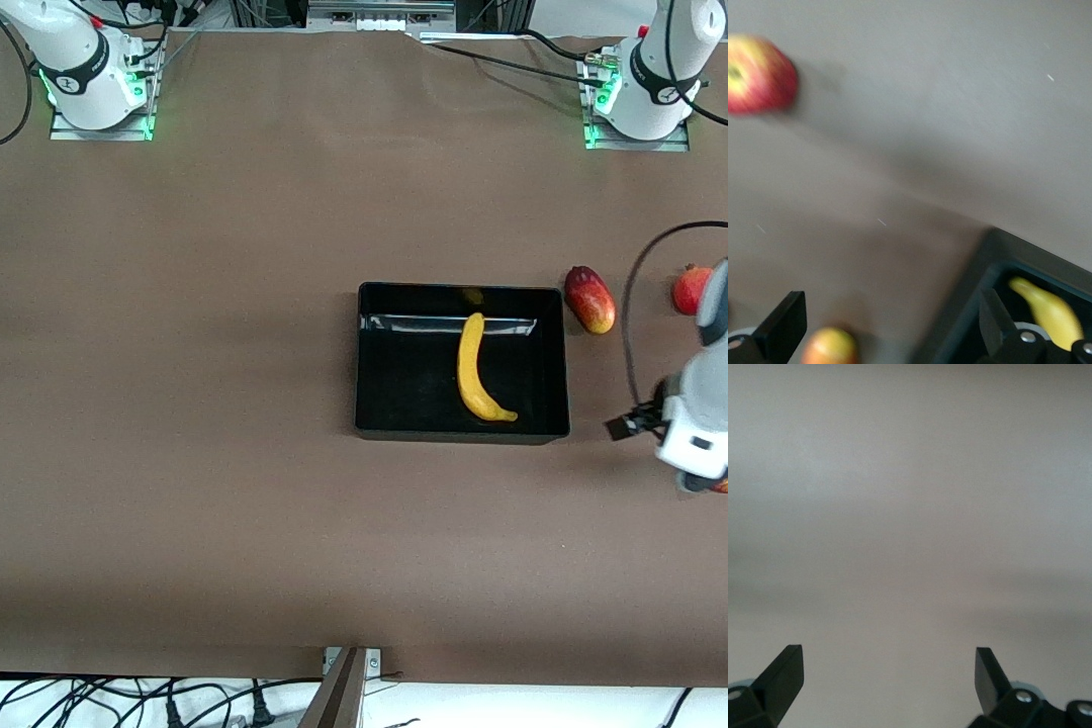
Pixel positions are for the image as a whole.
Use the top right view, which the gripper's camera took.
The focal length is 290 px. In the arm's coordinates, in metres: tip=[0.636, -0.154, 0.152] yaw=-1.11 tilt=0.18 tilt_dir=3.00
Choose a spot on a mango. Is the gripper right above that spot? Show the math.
Mango: at (829, 347)
Going straight down, the gripper lands at: (918, 207)
Error right in the picture ≈ -0.100 m
Error up in the picture ≈ -0.152 m
Picture right, in the arm's axes = (cos(yaw), sin(yaw)) = (cos(-1.11), sin(-1.11)) = (0.445, -0.896)
Picture up, in the arm's axes = (-sin(yaw), cos(yaw)) = (0.896, 0.445)
Move = error right × picture right + error up × picture up = -0.100 × (0.445, -0.896) + (-0.152) × (0.896, 0.445) = (-0.181, 0.022) m
Target = tip + move = (0.636, -0.154) + (-0.181, 0.022) = (0.455, -0.132) m
Distance to move = √((-0.181)² + 0.022²) = 0.182 m
Lined up (within 0.02 m)? 0.182 ≥ 0.02, so no
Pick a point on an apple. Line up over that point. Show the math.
Apple: at (747, 73)
Going straight down, the gripper lands at: (918, 207)
Error right in the picture ≈ -0.138 m
Error up in the picture ≈ 0.136 m
Picture right, in the arm's axes = (cos(yaw), sin(yaw)) = (cos(-1.11), sin(-1.11)) = (0.445, -0.896)
Picture up, in the arm's axes = (-sin(yaw), cos(yaw)) = (0.896, 0.445)
Move = error right × picture right + error up × picture up = -0.138 × (0.445, -0.896) + 0.136 × (0.896, 0.445) = (0.060, 0.184) m
Target = tip + move = (0.636, -0.154) + (0.060, 0.184) = (0.696, 0.030) m
Distance to move = √(0.060² + 0.184²) = 0.194 m
Lined up before the move (within 0.02 m)? 0.194 ≥ 0.02, so no
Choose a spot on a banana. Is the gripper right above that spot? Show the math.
Banana: at (1048, 311)
Going straight down, the gripper lands at: (918, 207)
Error right in the picture ≈ 0.134 m
Error up in the picture ≈ -0.100 m
Picture right, in the arm's axes = (cos(yaw), sin(yaw)) = (cos(-1.11), sin(-1.11)) = (0.445, -0.896)
Picture up, in the arm's axes = (-sin(yaw), cos(yaw)) = (0.896, 0.445)
Move = error right × picture right + error up × picture up = 0.134 × (0.445, -0.896) + (-0.100) × (0.896, 0.445) = (-0.030, -0.165) m
Target = tip + move = (0.636, -0.154) + (-0.030, -0.165) = (0.606, -0.319) m
Distance to move = √((-0.030)² + (-0.165)²) = 0.168 m
Lined up (within 0.02 m)? 0.168 ≥ 0.02, so no
